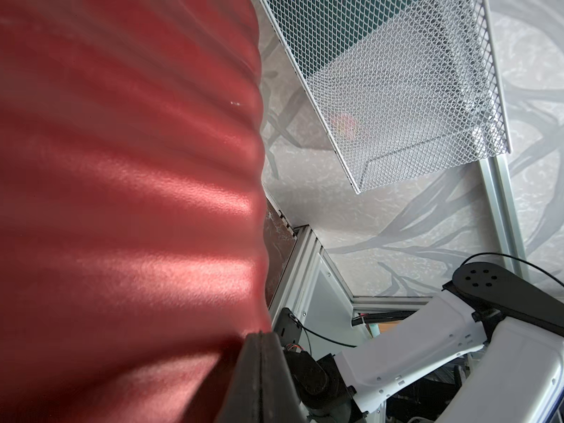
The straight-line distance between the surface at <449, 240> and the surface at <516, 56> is 33 centimetres.
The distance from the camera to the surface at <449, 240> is 54 centimetres.
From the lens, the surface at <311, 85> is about 32 centimetres away.
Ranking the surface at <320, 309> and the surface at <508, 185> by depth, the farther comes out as the surface at <320, 309>.
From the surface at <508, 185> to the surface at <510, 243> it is 13 centimetres.
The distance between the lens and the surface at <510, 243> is 50 centimetres.
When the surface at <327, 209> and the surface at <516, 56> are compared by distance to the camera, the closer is the surface at <516, 56>.
